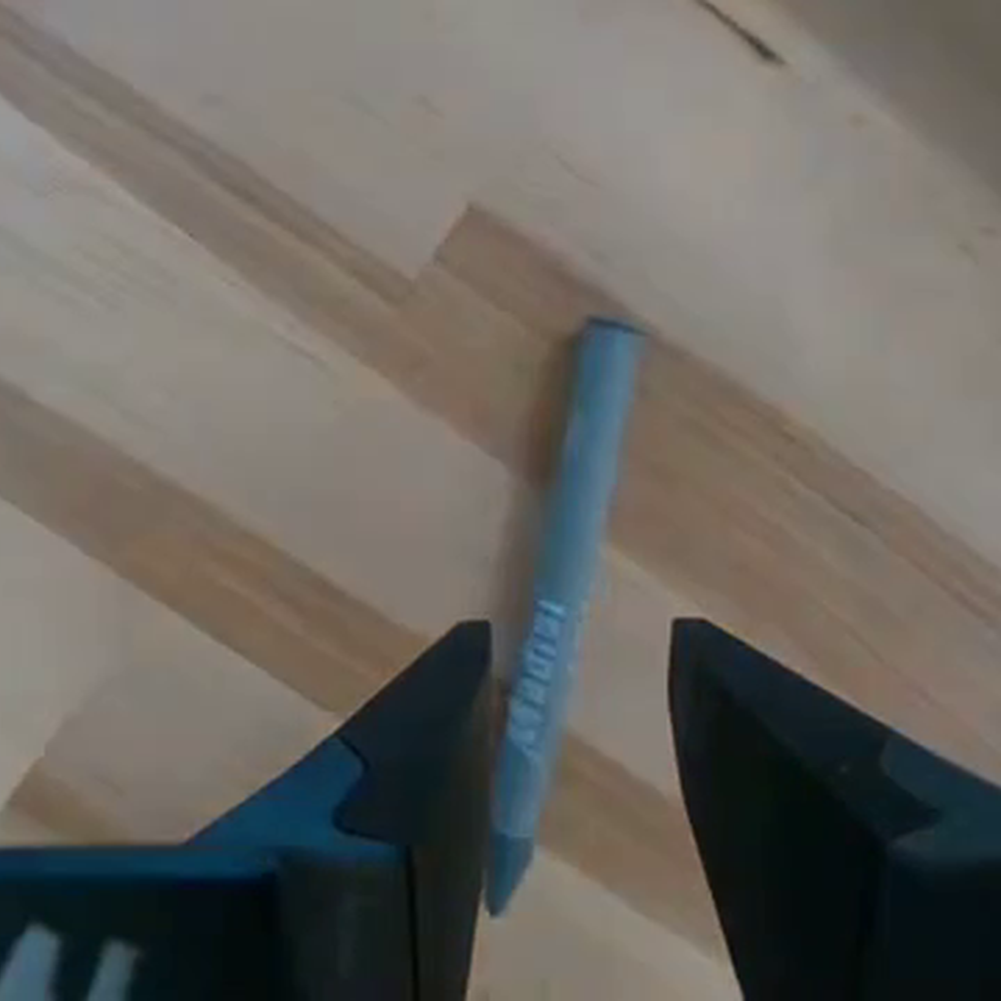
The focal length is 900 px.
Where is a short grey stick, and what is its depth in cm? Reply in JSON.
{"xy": [560, 596], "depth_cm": 12.5}
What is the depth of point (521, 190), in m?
0.120
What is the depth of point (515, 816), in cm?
12.8
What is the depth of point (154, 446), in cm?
12.1
